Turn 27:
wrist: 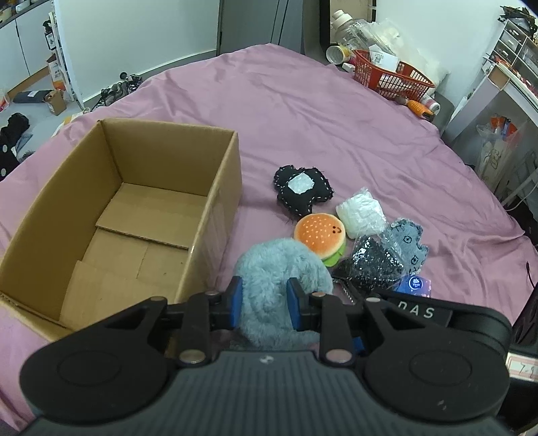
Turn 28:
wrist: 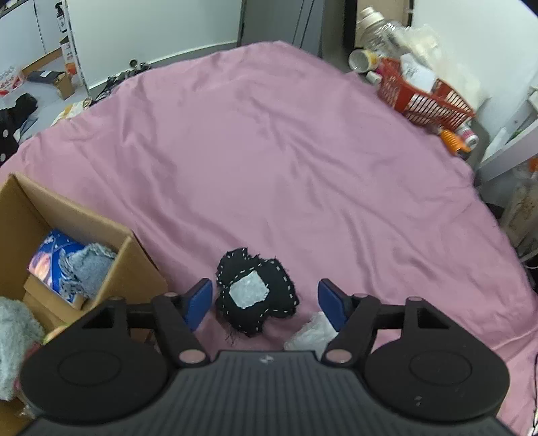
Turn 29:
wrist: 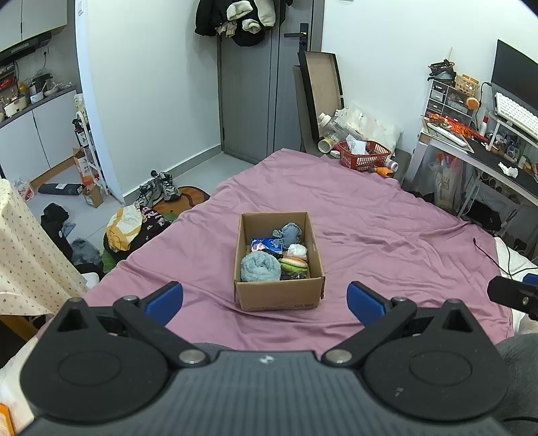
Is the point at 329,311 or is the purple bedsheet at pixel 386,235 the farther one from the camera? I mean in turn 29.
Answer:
the purple bedsheet at pixel 386,235
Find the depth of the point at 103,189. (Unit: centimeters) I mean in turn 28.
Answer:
about 21.7 cm
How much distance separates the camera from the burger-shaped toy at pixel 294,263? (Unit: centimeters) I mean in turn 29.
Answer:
about 49.9 cm
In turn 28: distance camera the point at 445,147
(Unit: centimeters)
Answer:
about 35.9 cm
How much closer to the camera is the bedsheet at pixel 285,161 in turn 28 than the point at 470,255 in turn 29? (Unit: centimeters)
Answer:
28.7 cm
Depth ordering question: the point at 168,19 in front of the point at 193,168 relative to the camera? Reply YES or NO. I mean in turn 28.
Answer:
NO
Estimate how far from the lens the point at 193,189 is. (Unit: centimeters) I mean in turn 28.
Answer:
about 23.2 cm
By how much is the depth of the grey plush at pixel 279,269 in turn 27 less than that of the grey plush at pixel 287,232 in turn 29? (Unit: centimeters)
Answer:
40.2 cm
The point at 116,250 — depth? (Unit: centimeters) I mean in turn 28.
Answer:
about 13.9 cm
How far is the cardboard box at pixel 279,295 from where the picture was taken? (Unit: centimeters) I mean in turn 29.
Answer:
about 41.9 cm
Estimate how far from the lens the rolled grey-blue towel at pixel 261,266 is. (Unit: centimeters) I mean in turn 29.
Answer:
about 46.5 cm
